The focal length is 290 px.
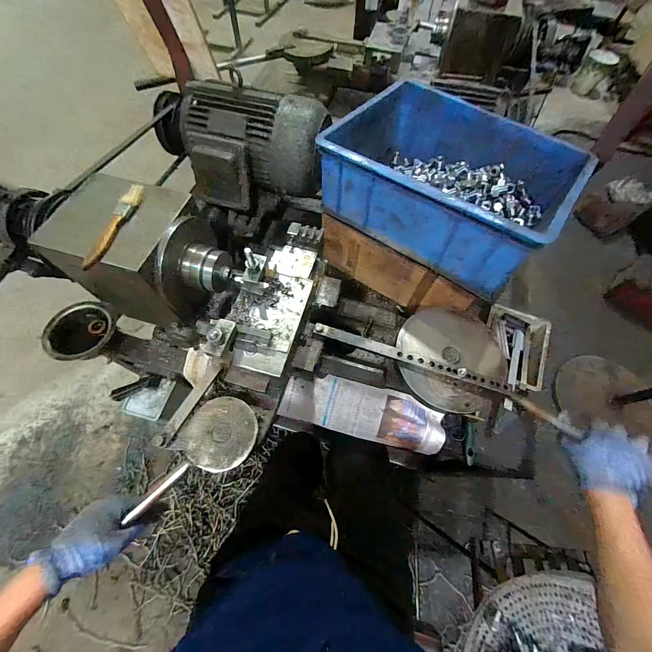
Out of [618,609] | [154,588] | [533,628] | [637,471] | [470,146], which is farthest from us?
[154,588]

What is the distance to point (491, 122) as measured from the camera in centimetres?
59.7

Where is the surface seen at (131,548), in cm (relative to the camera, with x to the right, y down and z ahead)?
(-67.2, 76.7, 101.6)

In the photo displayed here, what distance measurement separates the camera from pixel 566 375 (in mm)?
1353

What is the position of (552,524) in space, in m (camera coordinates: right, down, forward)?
(0.846, 0.742, 1.100)

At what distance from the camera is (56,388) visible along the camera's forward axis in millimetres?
1370

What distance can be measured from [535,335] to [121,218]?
0.809 meters

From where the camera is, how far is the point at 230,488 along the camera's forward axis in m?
1.072

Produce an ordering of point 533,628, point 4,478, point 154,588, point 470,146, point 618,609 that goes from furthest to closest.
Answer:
point 4,478
point 154,588
point 470,146
point 533,628
point 618,609

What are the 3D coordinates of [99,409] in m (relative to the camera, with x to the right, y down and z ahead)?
(-0.986, 0.363, 1.281)

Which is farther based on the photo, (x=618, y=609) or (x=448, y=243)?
(x=448, y=243)

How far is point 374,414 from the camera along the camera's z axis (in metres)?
0.561

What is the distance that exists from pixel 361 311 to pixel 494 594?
21.98 inches

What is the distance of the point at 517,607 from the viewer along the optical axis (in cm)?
51.5

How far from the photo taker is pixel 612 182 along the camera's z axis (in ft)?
5.927

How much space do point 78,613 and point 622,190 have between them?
3.202 meters

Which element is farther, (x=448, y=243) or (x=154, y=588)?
(x=154, y=588)

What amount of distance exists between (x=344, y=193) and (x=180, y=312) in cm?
36.5

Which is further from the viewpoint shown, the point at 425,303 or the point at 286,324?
the point at 425,303

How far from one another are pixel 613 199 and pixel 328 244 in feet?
7.107

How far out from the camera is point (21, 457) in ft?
3.857

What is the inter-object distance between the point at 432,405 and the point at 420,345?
103mm

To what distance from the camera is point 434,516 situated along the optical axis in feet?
3.715
